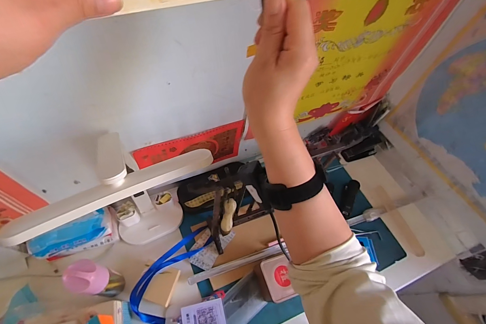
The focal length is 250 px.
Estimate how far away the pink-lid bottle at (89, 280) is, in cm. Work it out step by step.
Opposite edges: (62, 275), (125, 283)
True size ≈ 13.3 cm
Size in the image = √((125 - 62)² + (283 - 275)²) = 64 px
Distance = focal length · true size / size in the image = 250 · 13.3 / 64 = 52.0 cm
